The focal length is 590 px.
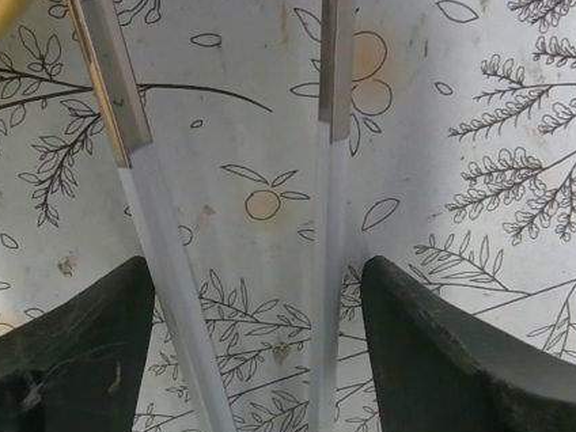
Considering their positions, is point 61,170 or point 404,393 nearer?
point 404,393

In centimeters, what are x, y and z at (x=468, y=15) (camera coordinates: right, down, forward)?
(4.1, -4.6, 13.5)

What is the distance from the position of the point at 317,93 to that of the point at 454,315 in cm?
6.2

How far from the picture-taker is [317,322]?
158 millimetres

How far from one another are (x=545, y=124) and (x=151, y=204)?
0.10 meters

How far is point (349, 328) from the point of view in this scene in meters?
0.16

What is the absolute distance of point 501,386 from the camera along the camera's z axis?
0.07 m

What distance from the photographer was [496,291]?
15.9 cm

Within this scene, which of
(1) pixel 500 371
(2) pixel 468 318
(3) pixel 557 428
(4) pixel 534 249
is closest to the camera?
(3) pixel 557 428

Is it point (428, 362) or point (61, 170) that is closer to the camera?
point (428, 362)

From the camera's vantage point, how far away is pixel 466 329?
3.80 inches

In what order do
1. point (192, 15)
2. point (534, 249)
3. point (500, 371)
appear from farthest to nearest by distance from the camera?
point (534, 249)
point (192, 15)
point (500, 371)

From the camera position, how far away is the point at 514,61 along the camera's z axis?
0.458ft

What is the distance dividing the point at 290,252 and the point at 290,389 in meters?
0.04

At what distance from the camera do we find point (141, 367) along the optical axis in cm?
13.3

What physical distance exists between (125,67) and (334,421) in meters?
0.11

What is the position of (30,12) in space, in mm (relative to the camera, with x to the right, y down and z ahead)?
(-58, -46, 129)

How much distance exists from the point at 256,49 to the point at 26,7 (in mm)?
53

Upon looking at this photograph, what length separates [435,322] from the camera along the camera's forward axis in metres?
0.10

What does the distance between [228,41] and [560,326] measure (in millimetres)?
116

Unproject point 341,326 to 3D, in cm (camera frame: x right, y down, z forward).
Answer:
(1.4, 3.0, 15.9)

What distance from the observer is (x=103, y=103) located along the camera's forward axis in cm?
13.6

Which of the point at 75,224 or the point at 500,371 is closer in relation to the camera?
the point at 500,371
